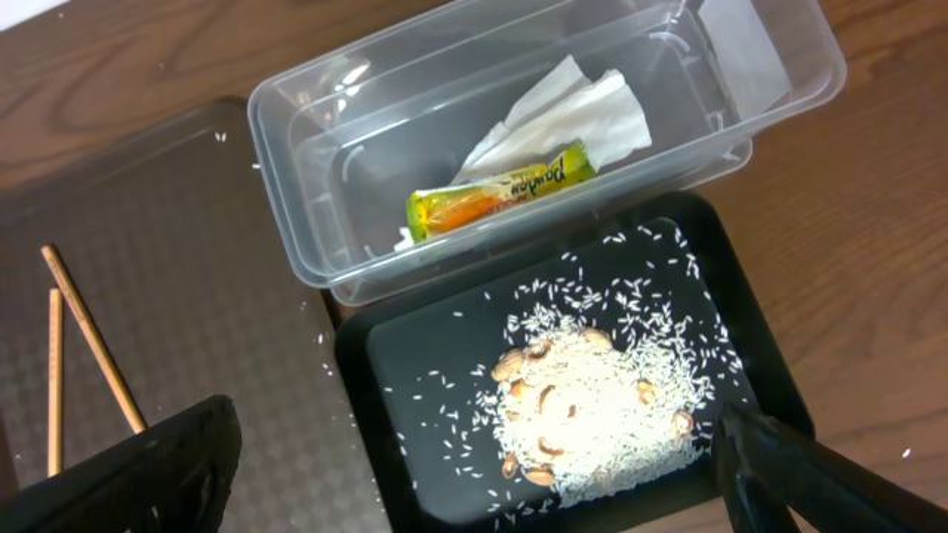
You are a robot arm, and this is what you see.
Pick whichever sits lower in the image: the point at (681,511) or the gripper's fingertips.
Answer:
the point at (681,511)
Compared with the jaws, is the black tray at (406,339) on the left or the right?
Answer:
left
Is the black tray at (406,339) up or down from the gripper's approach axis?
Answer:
down
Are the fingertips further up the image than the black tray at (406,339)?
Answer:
no
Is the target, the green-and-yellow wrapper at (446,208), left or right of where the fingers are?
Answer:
left
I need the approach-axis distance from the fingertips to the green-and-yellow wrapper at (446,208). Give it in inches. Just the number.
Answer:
10
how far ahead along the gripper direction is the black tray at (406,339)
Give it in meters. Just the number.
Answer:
0.23
